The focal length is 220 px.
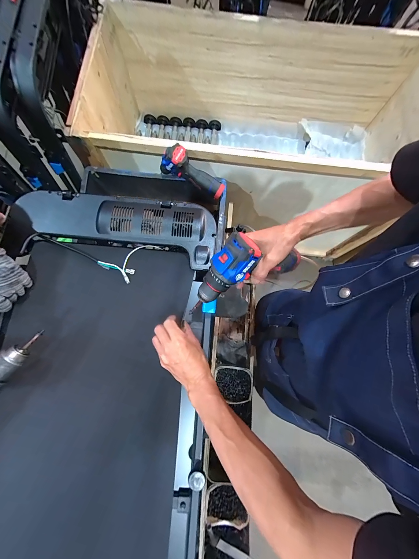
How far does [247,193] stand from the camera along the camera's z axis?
864mm

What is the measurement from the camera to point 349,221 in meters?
0.395

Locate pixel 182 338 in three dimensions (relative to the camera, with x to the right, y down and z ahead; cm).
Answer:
(-5.0, 11.2, 41.7)

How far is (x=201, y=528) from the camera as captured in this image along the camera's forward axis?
0.590 m

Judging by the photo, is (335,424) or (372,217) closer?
(335,424)

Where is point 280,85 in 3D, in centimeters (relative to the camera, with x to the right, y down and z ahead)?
(32.4, -89.4, 101.0)

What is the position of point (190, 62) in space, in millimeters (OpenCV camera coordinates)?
(-81, -930, 940)

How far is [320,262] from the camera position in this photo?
1449mm

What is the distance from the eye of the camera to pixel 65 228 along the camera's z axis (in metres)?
0.504

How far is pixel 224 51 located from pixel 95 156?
2.320ft

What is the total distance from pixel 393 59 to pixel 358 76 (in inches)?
4.86

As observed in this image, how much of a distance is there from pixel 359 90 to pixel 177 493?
1.649m

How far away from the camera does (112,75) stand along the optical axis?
0.853 metres

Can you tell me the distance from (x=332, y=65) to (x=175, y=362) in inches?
52.19

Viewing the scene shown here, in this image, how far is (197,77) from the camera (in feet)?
3.287

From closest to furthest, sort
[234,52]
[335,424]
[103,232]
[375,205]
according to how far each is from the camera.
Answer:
1. [335,424]
2. [375,205]
3. [103,232]
4. [234,52]

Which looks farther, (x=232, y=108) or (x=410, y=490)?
(x=232, y=108)

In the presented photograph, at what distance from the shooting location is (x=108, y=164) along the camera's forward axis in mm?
771

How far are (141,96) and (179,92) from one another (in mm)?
197

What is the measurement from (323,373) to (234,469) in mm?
188

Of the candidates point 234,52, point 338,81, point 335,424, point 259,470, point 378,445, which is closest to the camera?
point 378,445

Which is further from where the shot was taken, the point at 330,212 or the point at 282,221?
the point at 282,221

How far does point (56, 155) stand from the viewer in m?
0.591
